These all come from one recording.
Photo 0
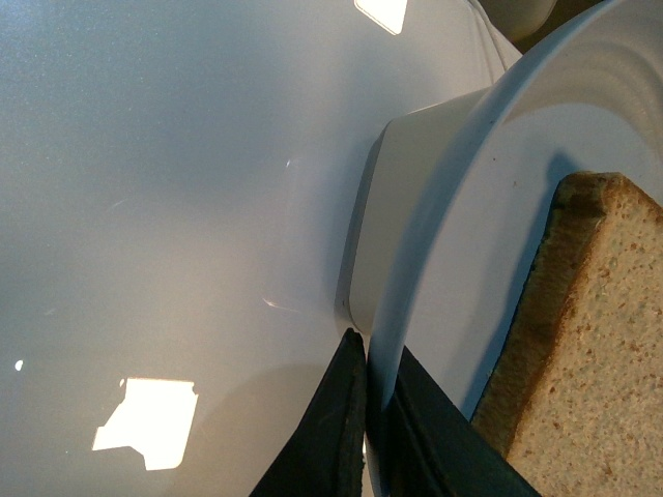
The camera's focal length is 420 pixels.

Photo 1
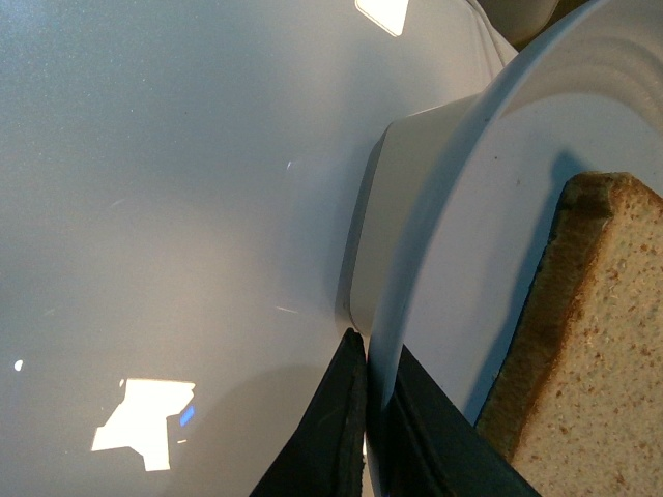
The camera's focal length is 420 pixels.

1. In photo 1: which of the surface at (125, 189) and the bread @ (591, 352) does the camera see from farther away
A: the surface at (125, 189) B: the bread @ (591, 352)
A
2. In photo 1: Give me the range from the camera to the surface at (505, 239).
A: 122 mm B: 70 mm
A
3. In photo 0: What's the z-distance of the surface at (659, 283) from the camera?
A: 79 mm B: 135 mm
B
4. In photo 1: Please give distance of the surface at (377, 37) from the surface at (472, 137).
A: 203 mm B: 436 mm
B
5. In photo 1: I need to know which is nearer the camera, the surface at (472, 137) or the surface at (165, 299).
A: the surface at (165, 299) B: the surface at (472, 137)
B
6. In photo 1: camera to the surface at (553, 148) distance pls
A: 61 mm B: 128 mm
B
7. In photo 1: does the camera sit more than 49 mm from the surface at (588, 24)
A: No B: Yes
B
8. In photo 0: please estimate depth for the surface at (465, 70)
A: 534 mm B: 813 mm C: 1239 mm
A
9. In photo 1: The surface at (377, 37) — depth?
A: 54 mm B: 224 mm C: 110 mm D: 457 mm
D
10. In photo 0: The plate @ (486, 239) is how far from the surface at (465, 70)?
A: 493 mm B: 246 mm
A
